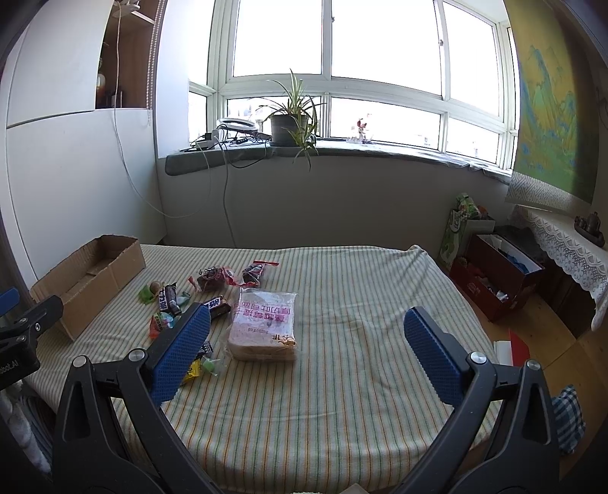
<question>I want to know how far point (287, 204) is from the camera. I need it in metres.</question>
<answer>Roughly 0.796 metres.</answer>
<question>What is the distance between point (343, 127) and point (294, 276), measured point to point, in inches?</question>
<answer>The distance is about 50.7 inches.</answer>
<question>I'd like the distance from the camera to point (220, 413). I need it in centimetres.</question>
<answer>That's 17.8 centimetres.</answer>
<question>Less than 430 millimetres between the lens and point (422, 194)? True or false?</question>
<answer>false</answer>
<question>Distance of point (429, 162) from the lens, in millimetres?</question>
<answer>I'd estimate 744 millimetres.</answer>
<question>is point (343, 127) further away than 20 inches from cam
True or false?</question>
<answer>true</answer>
